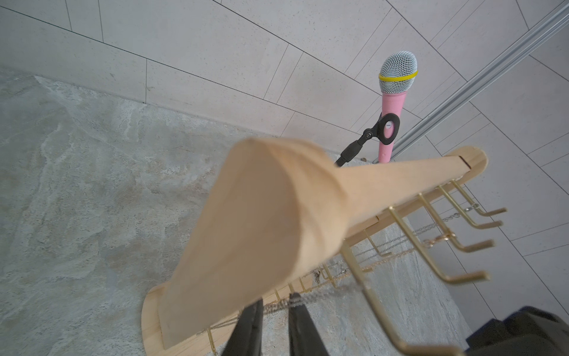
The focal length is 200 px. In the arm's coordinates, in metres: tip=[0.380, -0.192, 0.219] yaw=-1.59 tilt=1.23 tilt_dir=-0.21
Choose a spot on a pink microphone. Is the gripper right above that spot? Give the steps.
Pink microphone: pixel (398, 72)
Where the gripper would land: (195, 341)
Gap right in the picture ~ 0.164 m
Gap up in the picture ~ 0.281 m
Picture right, in the arm's axes = (cos(yaw), sin(yaw)) = (cos(-1.59), sin(-1.59)) = (-0.019, -1.000)
Picture up, in the arm's axes = (-sin(yaw), cos(yaw)) = (1.000, -0.019)
Move = gap right * picture right + gap up * picture up = 0.164 * (-0.019, -1.000) + 0.281 * (1.000, -0.019) = (0.278, -0.169) m
Target = tip + move = (0.380, -0.192) + (0.278, -0.169) = (0.658, -0.361) m
Distance to move = sqrt(0.278**2 + (-0.169)**2) = 0.325 m
Lined up (within 0.02 m)? 0.325 >= 0.02, so no
